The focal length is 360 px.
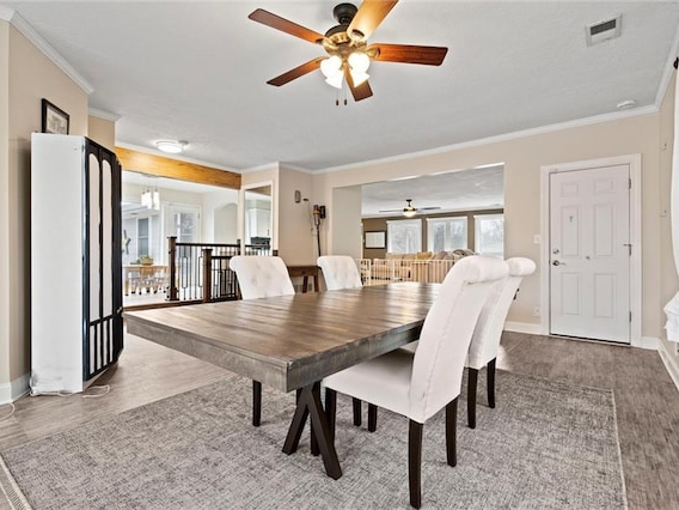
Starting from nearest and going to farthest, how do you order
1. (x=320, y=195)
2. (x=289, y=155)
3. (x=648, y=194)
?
(x=648, y=194), (x=289, y=155), (x=320, y=195)

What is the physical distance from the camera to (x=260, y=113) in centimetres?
393

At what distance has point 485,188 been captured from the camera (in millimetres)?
8000

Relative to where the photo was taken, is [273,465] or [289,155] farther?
[289,155]

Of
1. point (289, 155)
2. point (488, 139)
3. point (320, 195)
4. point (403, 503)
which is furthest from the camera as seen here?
point (320, 195)

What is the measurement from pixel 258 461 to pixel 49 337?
179 centimetres

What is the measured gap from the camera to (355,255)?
280 inches

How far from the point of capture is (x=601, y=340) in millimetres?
4075

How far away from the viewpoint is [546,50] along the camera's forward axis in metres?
2.73

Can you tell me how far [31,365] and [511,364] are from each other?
3.70m

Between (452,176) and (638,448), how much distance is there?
18.4 ft

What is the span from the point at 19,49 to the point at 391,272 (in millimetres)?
6000

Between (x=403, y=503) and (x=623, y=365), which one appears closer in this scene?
(x=403, y=503)

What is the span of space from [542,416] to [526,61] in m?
2.59

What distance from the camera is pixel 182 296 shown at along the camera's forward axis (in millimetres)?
6927

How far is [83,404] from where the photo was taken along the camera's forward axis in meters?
2.26

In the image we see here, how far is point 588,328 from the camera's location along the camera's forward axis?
4144mm

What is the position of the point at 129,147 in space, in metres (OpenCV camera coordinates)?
(-3.02, -1.54, 5.11)

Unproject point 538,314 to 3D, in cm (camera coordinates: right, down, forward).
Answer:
(240, 71, 443)

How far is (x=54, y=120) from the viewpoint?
279 centimetres

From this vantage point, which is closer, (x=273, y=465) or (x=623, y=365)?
(x=273, y=465)

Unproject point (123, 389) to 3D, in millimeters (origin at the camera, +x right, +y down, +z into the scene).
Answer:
(-1534, 955, 2520)

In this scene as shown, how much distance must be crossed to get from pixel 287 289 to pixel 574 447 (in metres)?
1.94
